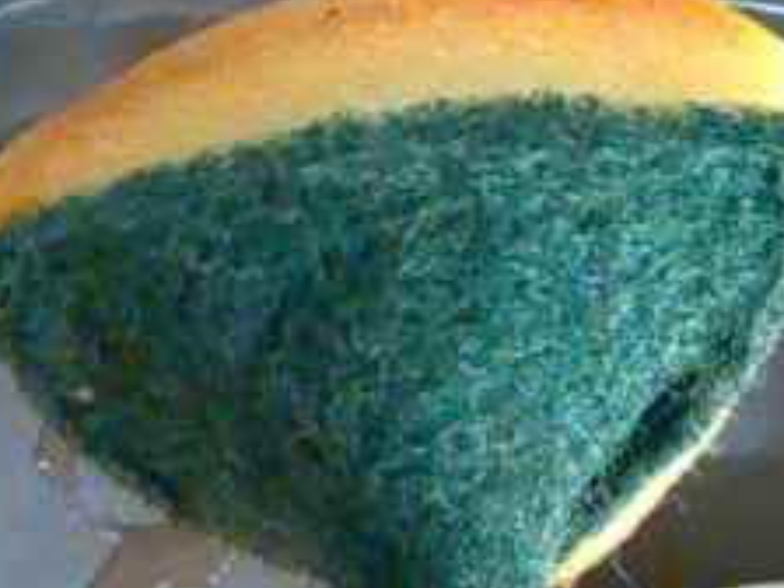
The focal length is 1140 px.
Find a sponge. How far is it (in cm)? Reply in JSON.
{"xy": [383, 264], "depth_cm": 6.8}
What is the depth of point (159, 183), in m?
0.069
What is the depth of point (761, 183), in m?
0.074
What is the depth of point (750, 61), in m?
0.075
